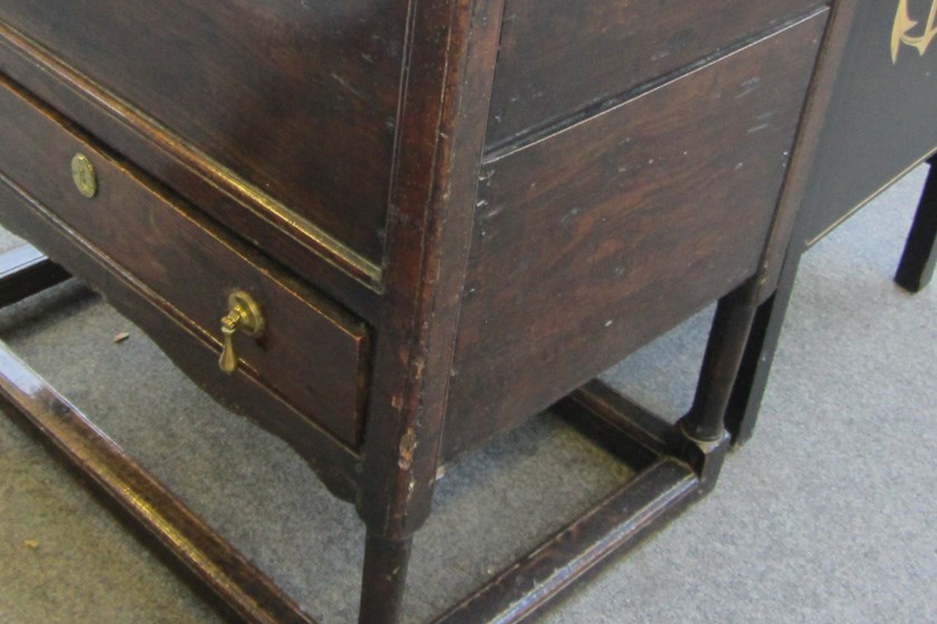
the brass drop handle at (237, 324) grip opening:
0.03 m
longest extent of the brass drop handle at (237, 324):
0.07 m
